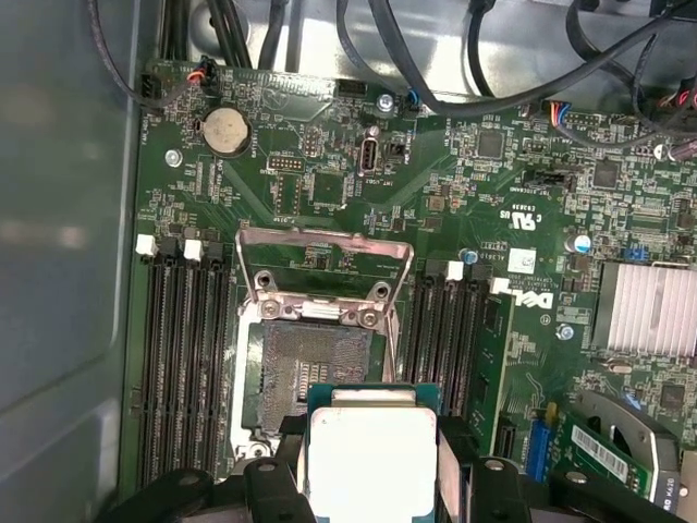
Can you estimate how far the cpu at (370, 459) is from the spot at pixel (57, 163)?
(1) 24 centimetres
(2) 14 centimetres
2
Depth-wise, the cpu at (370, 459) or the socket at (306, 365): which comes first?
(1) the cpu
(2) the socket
1
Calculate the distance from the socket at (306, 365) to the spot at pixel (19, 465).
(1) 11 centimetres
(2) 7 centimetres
1
